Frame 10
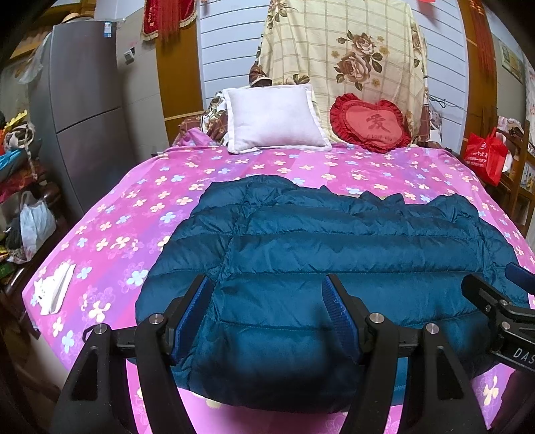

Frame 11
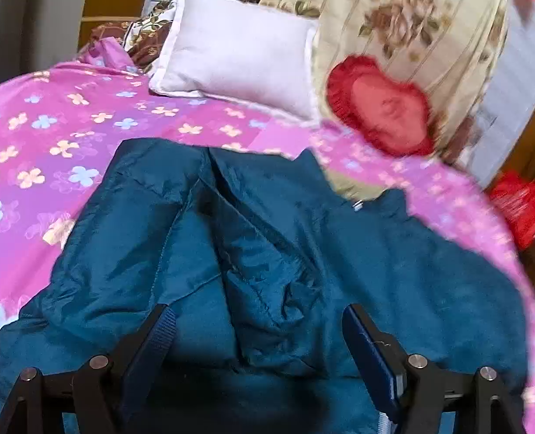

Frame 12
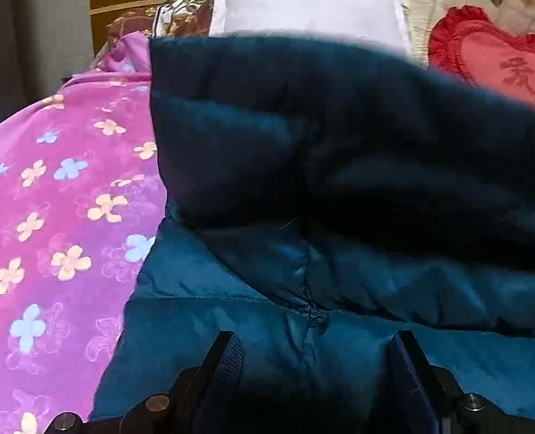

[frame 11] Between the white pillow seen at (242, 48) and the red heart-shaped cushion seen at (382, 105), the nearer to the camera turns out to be the white pillow.
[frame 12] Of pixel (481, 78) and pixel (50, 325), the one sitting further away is pixel (481, 78).
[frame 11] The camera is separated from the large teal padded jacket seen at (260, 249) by 6.3in.
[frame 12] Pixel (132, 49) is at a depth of 22.8in.
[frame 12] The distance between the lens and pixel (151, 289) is 5.7in.
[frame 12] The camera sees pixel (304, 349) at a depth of 4.6in.
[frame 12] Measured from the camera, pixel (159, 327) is 5.0in away.
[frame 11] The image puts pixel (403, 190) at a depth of 14.6in.
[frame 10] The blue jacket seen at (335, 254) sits 7.3in from the camera.
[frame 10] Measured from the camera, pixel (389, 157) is 31.2in away.
